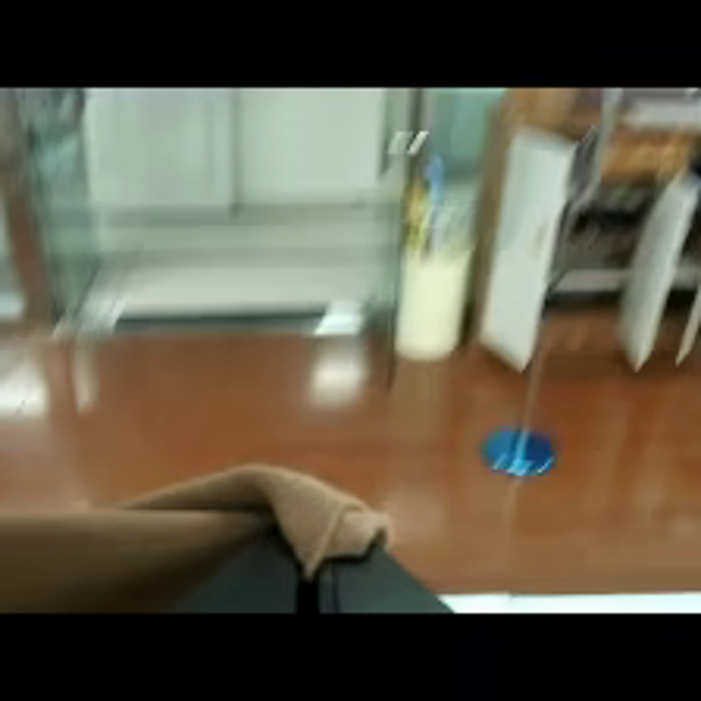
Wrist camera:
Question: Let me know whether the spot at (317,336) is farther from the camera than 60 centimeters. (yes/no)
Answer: yes

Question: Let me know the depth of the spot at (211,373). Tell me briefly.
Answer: Close to 99.5 centimeters.

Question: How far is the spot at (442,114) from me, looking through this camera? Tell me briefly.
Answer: It's roughly 92.3 centimeters from the lens.

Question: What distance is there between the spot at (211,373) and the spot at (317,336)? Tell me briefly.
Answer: Around 18.7 centimeters.

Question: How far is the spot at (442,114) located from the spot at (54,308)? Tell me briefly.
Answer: About 65.1 centimeters.

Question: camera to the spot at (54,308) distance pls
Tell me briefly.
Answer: Estimated at 113.5 centimeters.

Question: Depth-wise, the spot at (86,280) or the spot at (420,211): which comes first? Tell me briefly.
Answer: The spot at (420,211) is nearer.

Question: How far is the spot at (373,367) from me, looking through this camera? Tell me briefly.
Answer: It's 101.0 centimeters away.

